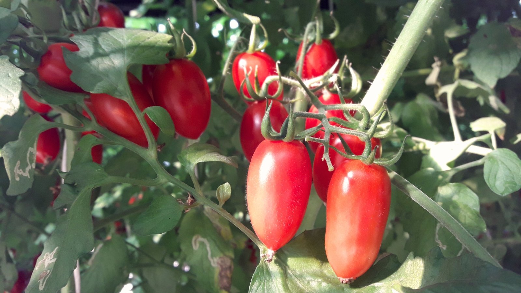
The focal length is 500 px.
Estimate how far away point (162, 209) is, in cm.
21.1
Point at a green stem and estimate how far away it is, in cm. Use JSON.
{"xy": [442, 216], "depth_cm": 20.7}
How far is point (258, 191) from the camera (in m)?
0.194
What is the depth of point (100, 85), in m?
0.213
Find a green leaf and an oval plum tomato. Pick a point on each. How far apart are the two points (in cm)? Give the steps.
Green leaf: pixel (113, 58), depth ≈ 21.9 cm
Oval plum tomato: pixel (356, 216), depth ≈ 19.2 cm
Offset across the image ≈ 12.0 cm
Depth offset = 21.9 - 19.2 = 2.7 cm
Distance = √(offset across the image² + depth offset²) = √(12.0² + 2.7²) = 12.3 cm
